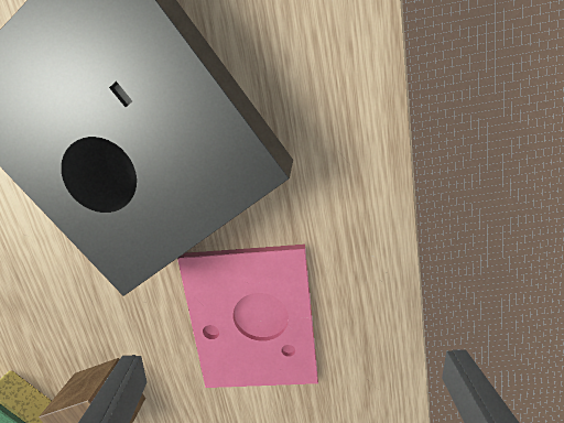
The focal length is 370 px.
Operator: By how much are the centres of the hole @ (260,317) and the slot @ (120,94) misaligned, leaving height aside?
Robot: 8.0 inches
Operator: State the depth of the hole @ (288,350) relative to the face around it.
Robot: 0.2 inches
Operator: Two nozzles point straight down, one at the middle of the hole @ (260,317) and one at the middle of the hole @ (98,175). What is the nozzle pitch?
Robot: 6.6 inches
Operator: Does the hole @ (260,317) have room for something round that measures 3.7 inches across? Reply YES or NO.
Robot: NO
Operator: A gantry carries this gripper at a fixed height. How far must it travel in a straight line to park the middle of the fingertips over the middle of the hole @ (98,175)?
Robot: 5.3 inches
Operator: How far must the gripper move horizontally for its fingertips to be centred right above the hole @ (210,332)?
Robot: 5.5 inches
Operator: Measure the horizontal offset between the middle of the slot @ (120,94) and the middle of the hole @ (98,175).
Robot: 2.1 inches
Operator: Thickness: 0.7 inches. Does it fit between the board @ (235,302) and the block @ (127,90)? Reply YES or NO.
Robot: NO
